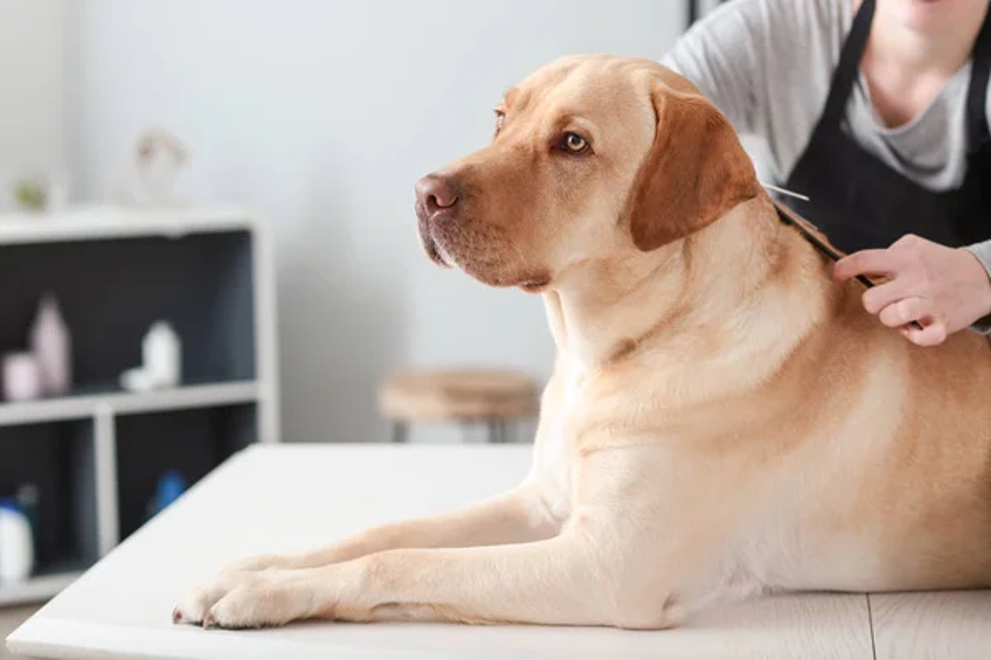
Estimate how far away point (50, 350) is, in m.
3.744
